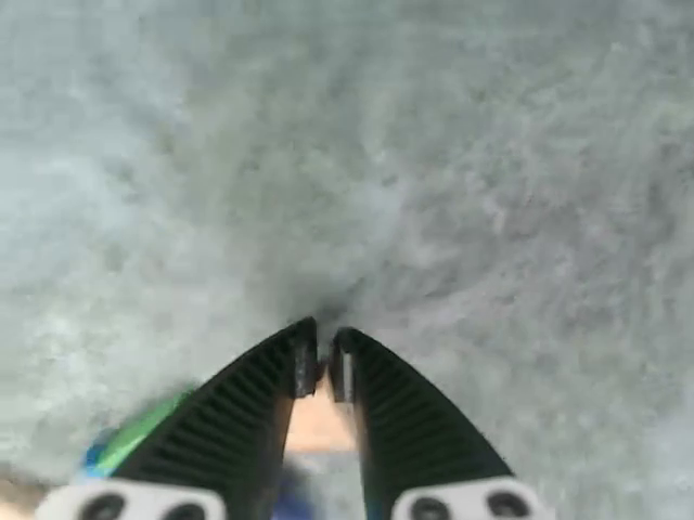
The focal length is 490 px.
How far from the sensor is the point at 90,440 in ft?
0.481

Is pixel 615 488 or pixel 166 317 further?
pixel 615 488

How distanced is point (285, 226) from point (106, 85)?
0.043 meters

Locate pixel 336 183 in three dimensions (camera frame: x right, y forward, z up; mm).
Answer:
(-4, 102, 16)

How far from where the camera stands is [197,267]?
11.4 cm

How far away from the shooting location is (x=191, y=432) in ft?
0.288

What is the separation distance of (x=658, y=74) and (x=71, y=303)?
136 mm

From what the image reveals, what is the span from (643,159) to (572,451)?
0.298 feet

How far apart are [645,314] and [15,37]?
0.479ft

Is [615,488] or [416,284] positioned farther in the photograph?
[615,488]

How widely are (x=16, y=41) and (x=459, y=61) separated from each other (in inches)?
3.16

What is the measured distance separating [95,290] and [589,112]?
0.115m

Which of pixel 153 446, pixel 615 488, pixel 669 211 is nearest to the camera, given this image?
pixel 153 446

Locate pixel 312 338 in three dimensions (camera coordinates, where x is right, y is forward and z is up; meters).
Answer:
(-0.011, 0.119, -0.019)

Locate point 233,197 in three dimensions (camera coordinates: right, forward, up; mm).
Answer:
(-26, 104, 13)

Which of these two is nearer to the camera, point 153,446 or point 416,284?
point 153,446

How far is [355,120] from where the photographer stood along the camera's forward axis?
9.5cm

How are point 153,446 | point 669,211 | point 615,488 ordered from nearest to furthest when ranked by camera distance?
point 153,446 < point 669,211 < point 615,488

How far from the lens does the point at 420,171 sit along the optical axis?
0.101 meters

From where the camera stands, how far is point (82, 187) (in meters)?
0.103

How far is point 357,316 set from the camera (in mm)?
121

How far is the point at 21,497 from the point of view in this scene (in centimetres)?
15.5

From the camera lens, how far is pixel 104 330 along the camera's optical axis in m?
0.124
